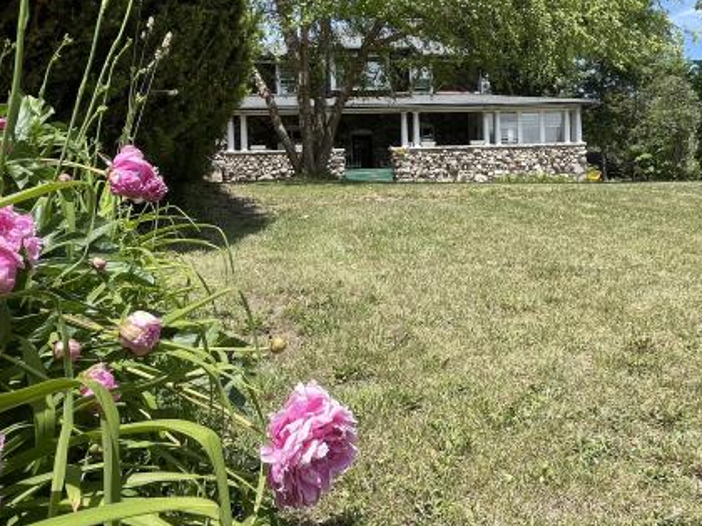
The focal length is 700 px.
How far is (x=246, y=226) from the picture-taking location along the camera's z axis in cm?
640

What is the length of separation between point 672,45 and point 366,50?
26.6 feet

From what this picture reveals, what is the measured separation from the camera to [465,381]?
8.23ft

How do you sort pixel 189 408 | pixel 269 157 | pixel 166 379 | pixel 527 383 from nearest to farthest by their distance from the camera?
pixel 166 379 < pixel 189 408 < pixel 527 383 < pixel 269 157

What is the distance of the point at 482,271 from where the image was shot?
4253mm

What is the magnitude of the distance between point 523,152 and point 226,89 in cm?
1775

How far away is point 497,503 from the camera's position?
1.74 meters

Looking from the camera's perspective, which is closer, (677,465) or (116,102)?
(677,465)

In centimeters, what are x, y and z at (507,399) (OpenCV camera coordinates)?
(53, 46, 233)

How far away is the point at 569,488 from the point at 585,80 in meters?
32.0

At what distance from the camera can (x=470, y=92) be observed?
27132 millimetres

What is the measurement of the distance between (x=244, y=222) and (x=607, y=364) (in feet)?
14.8

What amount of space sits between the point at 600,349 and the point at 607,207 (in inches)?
188

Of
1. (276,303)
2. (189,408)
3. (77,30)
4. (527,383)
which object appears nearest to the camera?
(189,408)

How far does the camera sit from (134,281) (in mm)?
1837

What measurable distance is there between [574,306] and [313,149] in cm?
1380

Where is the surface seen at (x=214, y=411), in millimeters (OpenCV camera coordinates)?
(-330, 367, 1802)

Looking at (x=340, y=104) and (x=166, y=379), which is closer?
(x=166, y=379)

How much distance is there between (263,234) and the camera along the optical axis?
5923 millimetres

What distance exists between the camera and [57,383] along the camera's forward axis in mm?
951

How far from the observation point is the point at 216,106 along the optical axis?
611cm

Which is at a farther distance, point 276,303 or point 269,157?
point 269,157

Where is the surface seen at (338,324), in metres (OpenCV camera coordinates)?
(-0.04, 0.27, 3.20)
